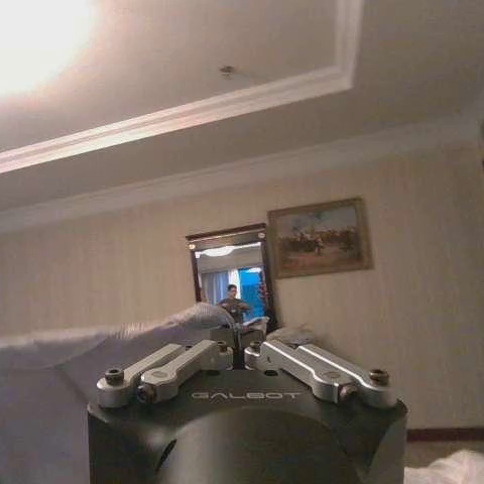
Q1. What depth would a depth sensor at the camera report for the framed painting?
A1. 3.48 metres.

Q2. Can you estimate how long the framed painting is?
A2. 0.87 metres.

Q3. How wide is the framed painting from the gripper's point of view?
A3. 0.62 metres.

